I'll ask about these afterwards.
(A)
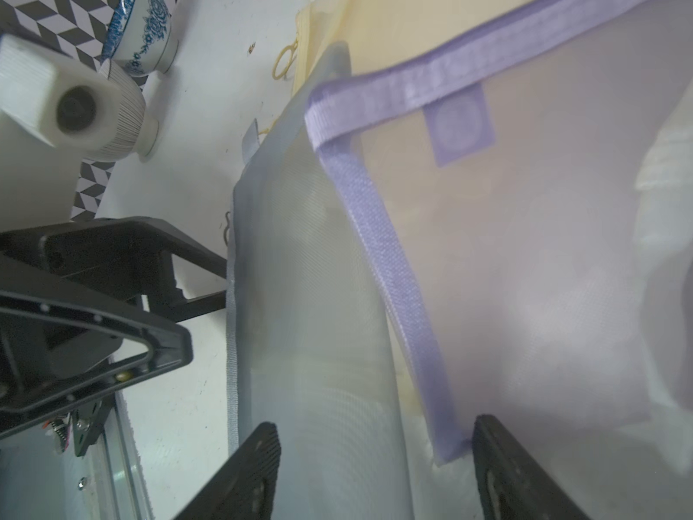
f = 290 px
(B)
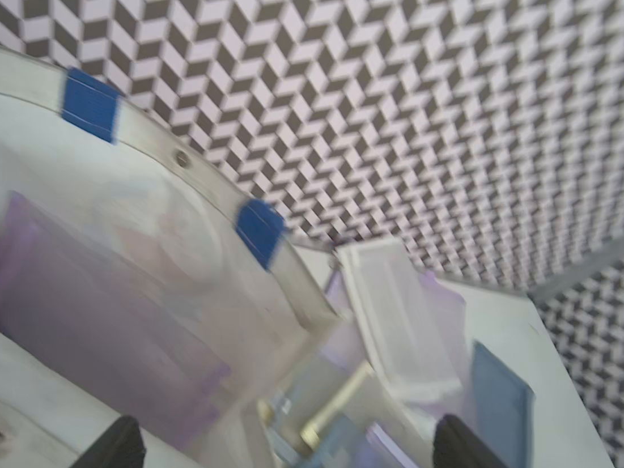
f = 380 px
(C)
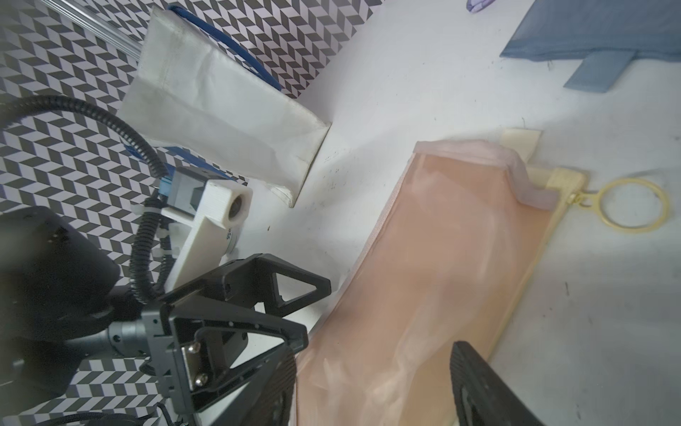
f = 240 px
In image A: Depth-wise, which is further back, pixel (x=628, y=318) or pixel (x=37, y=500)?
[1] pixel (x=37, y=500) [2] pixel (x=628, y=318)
1

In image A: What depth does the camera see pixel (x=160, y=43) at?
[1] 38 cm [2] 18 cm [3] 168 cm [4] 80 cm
1

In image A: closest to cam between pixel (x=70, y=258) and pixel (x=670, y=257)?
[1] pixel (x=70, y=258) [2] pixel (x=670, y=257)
2

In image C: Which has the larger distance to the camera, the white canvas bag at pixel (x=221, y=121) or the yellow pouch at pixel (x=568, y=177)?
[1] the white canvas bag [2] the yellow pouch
1

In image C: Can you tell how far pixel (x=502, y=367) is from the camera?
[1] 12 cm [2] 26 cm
1

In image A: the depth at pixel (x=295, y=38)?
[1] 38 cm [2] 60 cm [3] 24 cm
3

